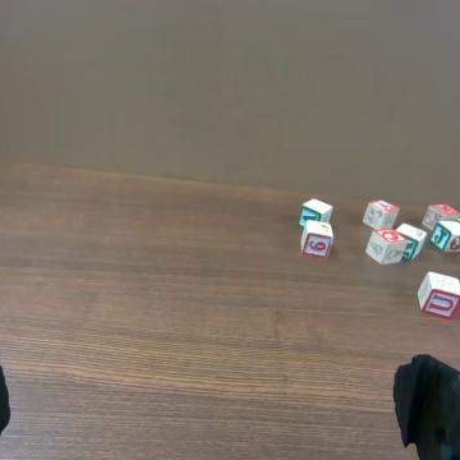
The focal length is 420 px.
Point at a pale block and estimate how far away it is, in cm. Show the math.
Location: (441, 295)
Endpoints: (436, 315), (445, 276)
Size in the image = √((445 - 436)² + (315 - 276)²) = 40 px
Physical size ≈ 3.9 cm
Distance = focal length · physical size / size in the image = 420 · 3.9 / 40 = 41.0 cm
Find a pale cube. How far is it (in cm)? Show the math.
Location: (387, 242)
Endpoints: (369, 239), (402, 253)
Size in the image = √((402 - 369)² + (253 - 239)²) = 36 px
Physical size ≈ 3.9 cm
Distance = focal length · physical size / size in the image = 420 · 3.9 / 36 = 45.5 cm
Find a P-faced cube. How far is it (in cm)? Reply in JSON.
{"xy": [381, 211], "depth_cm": 54.3}
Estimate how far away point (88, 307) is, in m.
0.364
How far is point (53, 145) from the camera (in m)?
0.606
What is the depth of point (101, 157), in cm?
61.5
